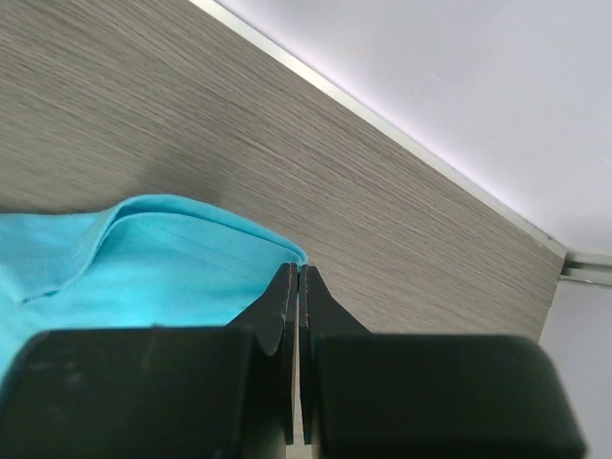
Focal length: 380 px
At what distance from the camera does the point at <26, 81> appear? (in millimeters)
That's 188 mm.
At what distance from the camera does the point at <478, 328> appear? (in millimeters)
That's 337 mm.
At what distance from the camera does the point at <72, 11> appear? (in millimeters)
That's 195 mm.
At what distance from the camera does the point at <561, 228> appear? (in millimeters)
That's 354 mm.
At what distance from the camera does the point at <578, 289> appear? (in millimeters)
That's 414 mm.
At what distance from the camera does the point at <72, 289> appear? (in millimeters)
That's 192 mm.
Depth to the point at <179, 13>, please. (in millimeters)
The camera is 217 mm from the point at <179, 13>.
